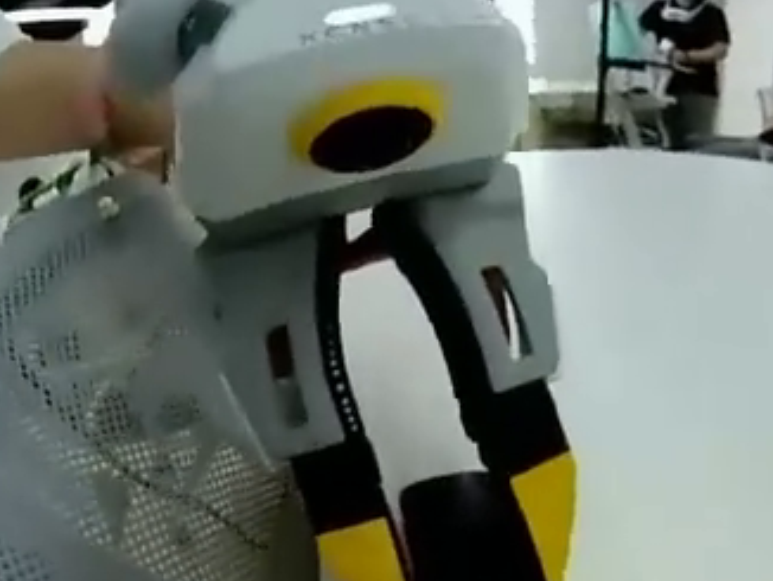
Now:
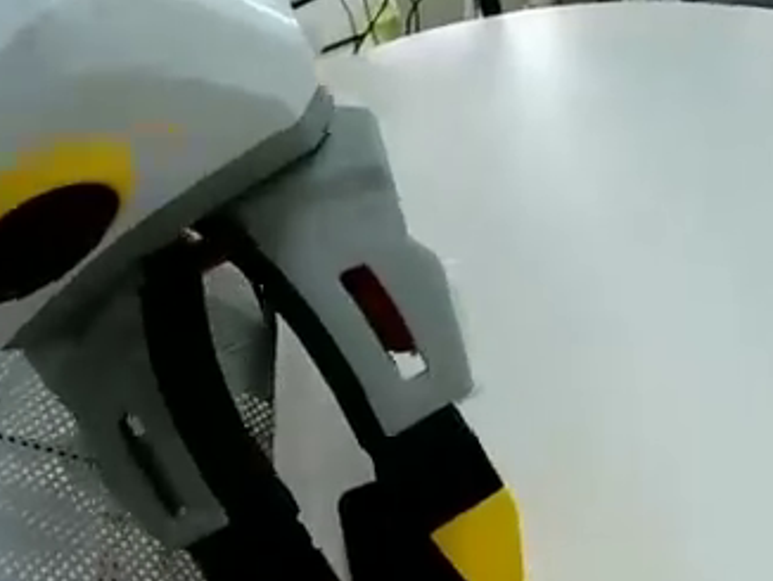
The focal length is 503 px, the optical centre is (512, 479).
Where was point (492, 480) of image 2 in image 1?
[562, 443]
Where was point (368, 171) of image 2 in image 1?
[511, 206]
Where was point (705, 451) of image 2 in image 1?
[700, 474]
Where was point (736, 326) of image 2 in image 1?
[717, 391]
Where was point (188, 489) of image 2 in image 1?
[314, 405]
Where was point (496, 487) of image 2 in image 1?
[564, 449]
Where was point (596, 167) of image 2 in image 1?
[601, 276]
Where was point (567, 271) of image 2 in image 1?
[583, 348]
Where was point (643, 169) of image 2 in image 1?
[639, 280]
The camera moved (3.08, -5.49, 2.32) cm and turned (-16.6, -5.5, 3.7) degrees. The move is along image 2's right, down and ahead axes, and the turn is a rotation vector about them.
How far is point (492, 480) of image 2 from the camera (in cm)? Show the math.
In image 1: (562, 443)
Lens distortion: small
Corrected for the turn = (562, 443) rotated by (16.6, 5.5, -3.7) degrees = (609, 282)
Disparity in y = 282 - 480 = -198 px
Pixels from centre = 282 - 479 = -197 px
Depth = (focal length × move down - pixels from centre × move ahead) / disparity = (503 × (-5.49) - (-197) × 2.32) / (-198) = (-2761.47 - (-457.04)) / (-198) = -2304.43 / (-198) = 11.6 cm
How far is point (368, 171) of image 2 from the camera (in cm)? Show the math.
In image 1: (511, 206)
Lens distortion: too large to triangulate
Depth by eye ≈ 7.7 cm
